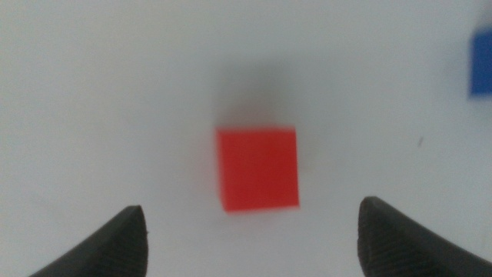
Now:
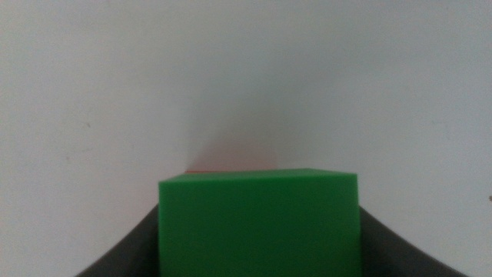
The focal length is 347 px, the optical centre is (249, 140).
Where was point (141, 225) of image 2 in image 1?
on the gripper
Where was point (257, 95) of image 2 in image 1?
[268, 88]
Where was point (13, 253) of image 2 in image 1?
[104, 202]
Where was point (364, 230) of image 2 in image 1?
on the gripper
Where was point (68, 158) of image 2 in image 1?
[140, 135]
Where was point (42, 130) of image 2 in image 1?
[121, 116]
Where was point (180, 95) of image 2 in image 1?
[215, 89]
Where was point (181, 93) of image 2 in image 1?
[216, 88]
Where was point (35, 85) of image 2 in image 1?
[114, 85]
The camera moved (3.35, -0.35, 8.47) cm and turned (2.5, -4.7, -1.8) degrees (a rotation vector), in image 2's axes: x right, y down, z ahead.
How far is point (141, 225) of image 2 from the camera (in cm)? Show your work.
Same point in image 1: it moves with the camera, so can't triangulate
Depth by eye ~ 9.8 cm
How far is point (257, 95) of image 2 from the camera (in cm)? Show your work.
Same point in image 1: (268, 88)
Lens distortion: small
With the camera's turn undone = (268, 88) rotated by (-2.5, 4.7, 1.8) degrees = (298, 104)
Disparity in x = 298 - 257 = 41 px
Pixels from centre = 298 - 249 = 49 px
Depth = (focal length * move right - pixels from centre * move ahead) / disparity = (347 * 3.35 - 49 * 8.47) / 41 = (1162.45 - 415.03) / 41 = 747.42 / 41 = 18.2 cm
